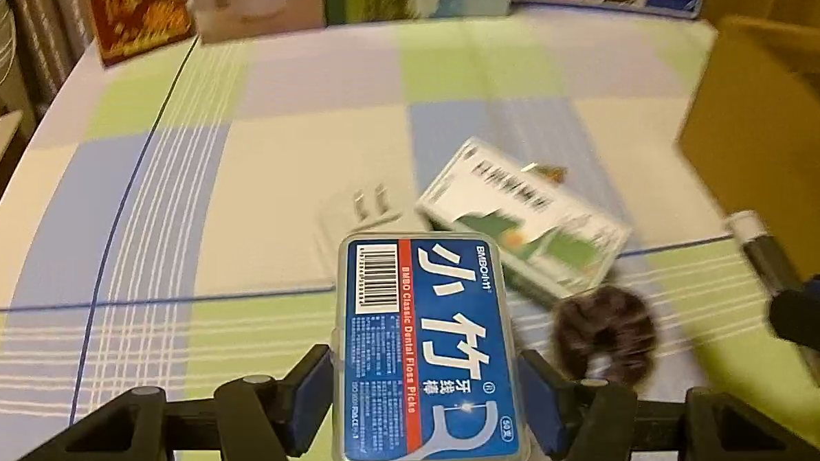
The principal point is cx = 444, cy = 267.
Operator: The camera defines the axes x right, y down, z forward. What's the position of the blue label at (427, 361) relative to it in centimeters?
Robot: [0.0, 3.5, 13.7]
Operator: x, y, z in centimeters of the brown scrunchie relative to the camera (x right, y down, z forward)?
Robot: [9.0, 4.3, 24.0]
